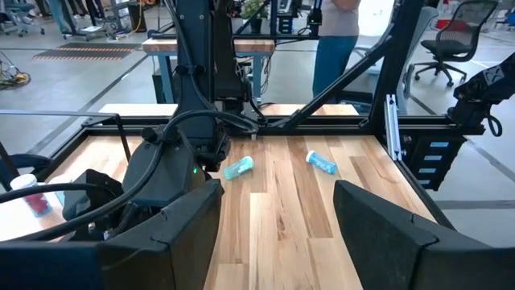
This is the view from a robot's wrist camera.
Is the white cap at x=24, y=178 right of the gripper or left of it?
Left
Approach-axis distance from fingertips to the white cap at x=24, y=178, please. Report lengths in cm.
Approximately 22.6 centimeters
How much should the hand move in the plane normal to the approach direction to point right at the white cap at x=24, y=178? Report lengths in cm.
33.9 centimeters to the left, 10.9 centimeters down
